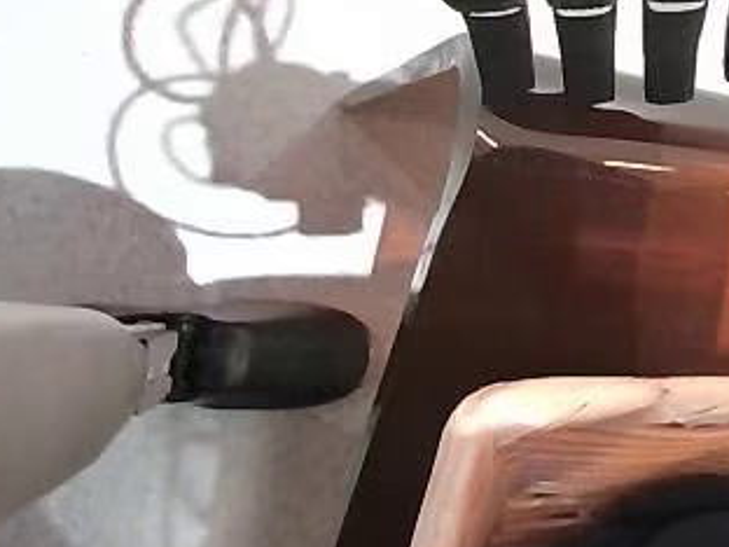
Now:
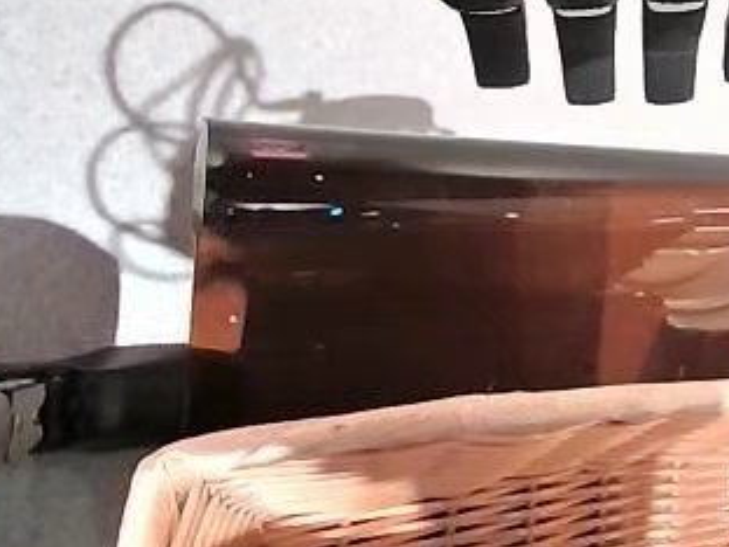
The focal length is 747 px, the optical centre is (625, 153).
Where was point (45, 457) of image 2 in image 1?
[163, 408]
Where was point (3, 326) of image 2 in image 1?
[133, 267]
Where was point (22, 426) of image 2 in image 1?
[154, 374]
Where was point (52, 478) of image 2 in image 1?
[167, 430]
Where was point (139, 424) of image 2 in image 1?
[262, 382]
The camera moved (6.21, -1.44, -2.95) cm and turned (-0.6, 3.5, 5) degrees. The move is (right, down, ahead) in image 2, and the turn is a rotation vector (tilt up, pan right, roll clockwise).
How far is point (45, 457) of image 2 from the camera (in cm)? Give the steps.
Same point in image 1: (163, 408)
Lens distortion: small
Corrected for the turn = (163, 408) rotated by (0.6, -3.5, -5) degrees = (124, 452)
Disparity in x = 124 - 45 = 79 px
Pixels from centre = 124 - 625 = -501 px
Depth = (focal length × move right - pixels from centre × move ahead) / disparity = (747 × 6.21 - (-501) × (-2.95)) / 79 = (4638.87 - 1477.95) / 79 = 3160.92 / 79 = 40.0 cm
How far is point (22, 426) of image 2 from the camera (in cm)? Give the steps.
Same point in image 1: (154, 374)
Lens distortion: small
Corrected for the turn = (154, 374) rotated by (0.6, -3.5, -5) degrees = (111, 418)
Disparity in x = 111 - 22 = 89 px
Pixels from centre = 111 - 625 = -514 px
Depth = (focal length × move right - pixels from centre × move ahead) / disparity = (747 × 6.21 - (-514) × (-2.95)) / 89 = (4638.87 - 1516.3) / 89 = 3122.57 / 89 = 35.1 cm
